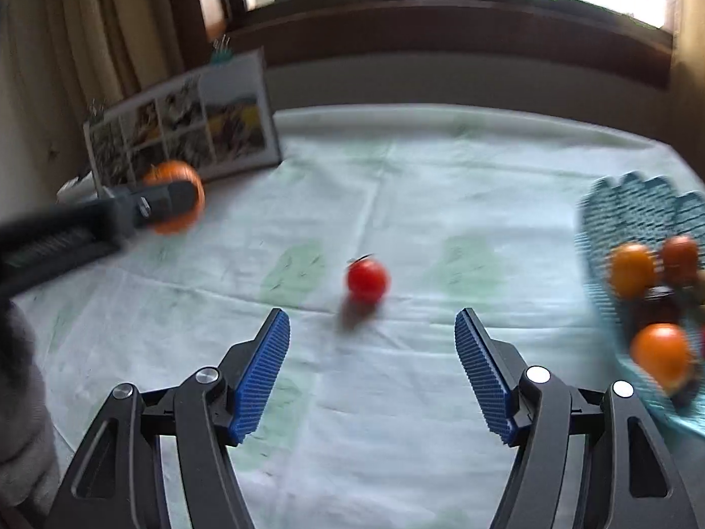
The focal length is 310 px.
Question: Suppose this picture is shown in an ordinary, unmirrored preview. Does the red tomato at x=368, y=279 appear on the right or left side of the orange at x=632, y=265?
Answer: Left

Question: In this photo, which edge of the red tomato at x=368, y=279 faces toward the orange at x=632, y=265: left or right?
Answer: Right

